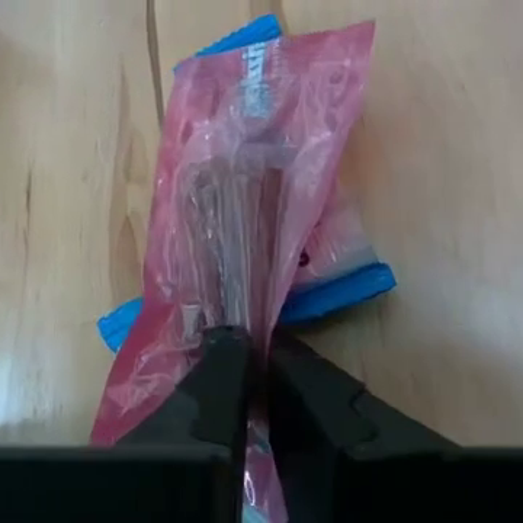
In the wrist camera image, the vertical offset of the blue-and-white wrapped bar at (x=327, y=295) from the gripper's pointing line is 1.2 cm up.
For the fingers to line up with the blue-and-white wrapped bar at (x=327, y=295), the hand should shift 1.6 cm to the right.
